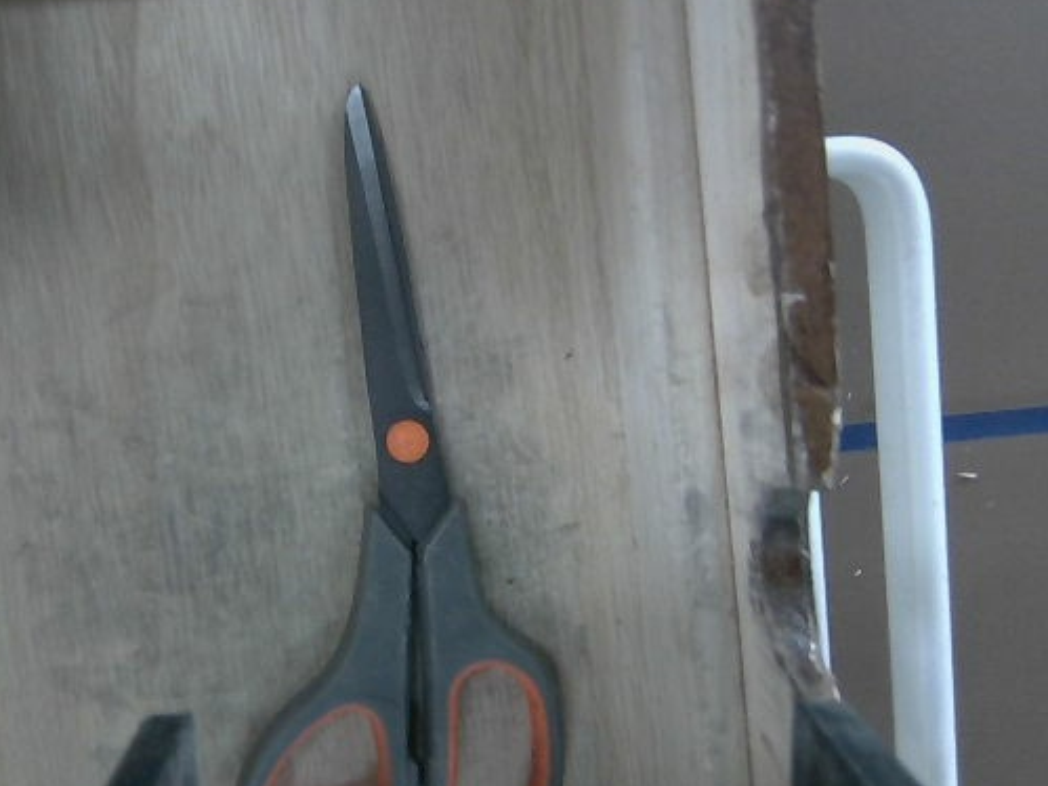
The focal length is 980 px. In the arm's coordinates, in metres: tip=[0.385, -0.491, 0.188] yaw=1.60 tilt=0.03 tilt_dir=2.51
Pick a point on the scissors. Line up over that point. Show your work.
Scissors: at (406, 568)
Spot straight below the gripper: (464, 602)
Gap right in the image ≈ -0.014 m
Gap up in the image ≈ 0.009 m
Image right, in the arm's axes = (cos(yaw), sin(yaw)) = (cos(1.60), sin(1.60)) = (-0.029, 1.000)
Image up, in the arm's axes = (-sin(yaw), cos(yaw)) = (-1.000, -0.029)
Move = gap right × image right + gap up × image up = -0.014 × (-0.029, 1.000) + 0.009 × (-1.000, -0.029) = (-0.009, -0.014) m
Goal = tip + move = (0.385, -0.491) + (-0.009, -0.014) = (0.376, -0.505) m
Distance to move = √((-0.009)² + (-0.014)²) = 0.017 m
Lined up already (within 0.02 m)? 0.017 < 0.02, so yes
